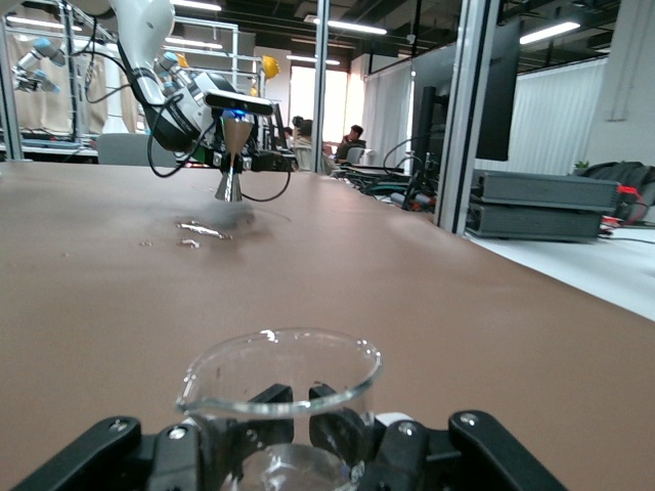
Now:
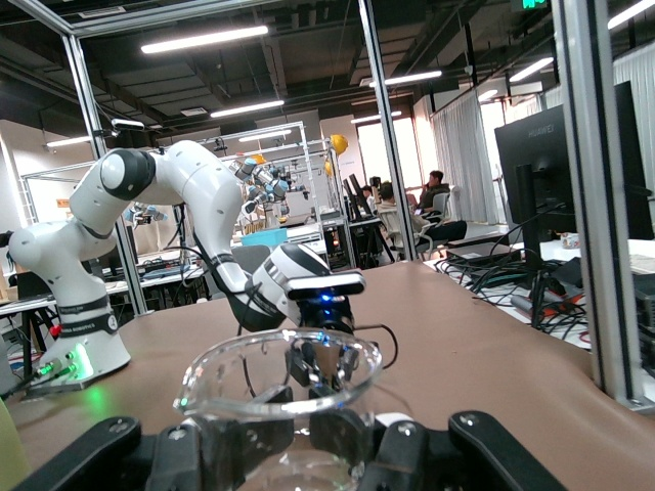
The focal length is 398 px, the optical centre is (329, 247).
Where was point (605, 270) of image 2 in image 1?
[461, 123]
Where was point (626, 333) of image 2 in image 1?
[463, 180]
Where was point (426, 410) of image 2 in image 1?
[298, 225]
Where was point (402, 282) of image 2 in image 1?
[304, 185]
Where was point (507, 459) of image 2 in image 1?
on the gripper
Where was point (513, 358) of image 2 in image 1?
[379, 216]
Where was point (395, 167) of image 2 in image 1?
[320, 79]
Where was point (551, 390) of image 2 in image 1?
[401, 228]
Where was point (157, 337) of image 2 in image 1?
[34, 172]
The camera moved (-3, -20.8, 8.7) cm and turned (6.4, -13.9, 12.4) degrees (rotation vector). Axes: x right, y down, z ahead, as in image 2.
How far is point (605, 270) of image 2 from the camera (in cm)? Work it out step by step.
Match in image 1: (461, 123)
Lens distortion: small
Corrected for the turn = (461, 123) rotated by (-6.4, 13.9, -12.4) degrees = (543, 122)
Shift in y = 122 − 270 = -148 px
Pixels from centre = 122 − 247 = -125 px
Depth = (focal length × move down − pixels from centre × move ahead) / shift = (398 × (-20.8) − (-125) × 8.7) / (-148) = (-8278.4 − (-1087.5)) / (-148) = -7190.9 / (-148) = 48.6 cm
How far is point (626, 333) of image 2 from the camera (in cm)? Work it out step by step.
Match in image 1: (463, 180)
Lens distortion: small
Corrected for the turn = (463, 180) rotated by (-6.4, 13.9, -12.4) degrees = (563, 179)
Shift in y = 179 − 333 = -154 px
Pixels from centre = 179 − 247 = -68 px
Depth = (focal length × move down − pixels from centre × move ahead) / shift = (398 × (-20.8) − (-68) × 8.7) / (-154) = (-8278.4 − (-591.6)) / (-154) = -7686.8 / (-154) = 49.9 cm
